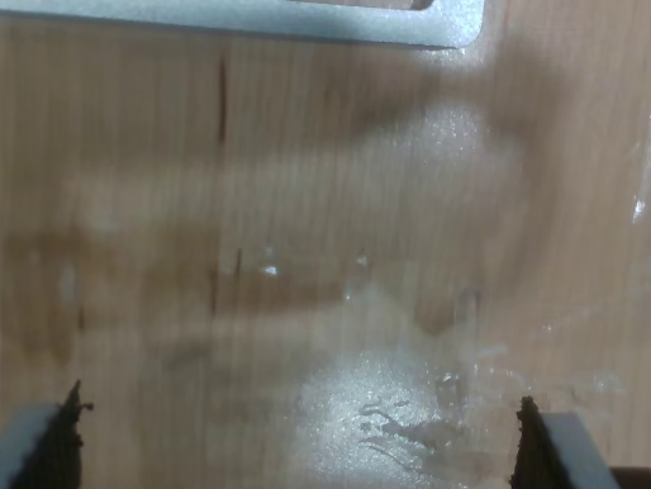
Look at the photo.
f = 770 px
| distance from camera to the spot at pixel column 217, row 199 | 15.1 cm |
| depth to the spot at pixel column 418, row 323 | 16.3 cm |
| estimated depth of the spot at pixel column 561, row 131 | 15.7 cm |
| depth at the spot at pixel column 70, row 37 | 13.9 cm |
| camera-to-spot at pixel column 290, row 284 distance | 15.7 cm |
| the spot at pixel column 580, row 224 observed depth | 16.3 cm |
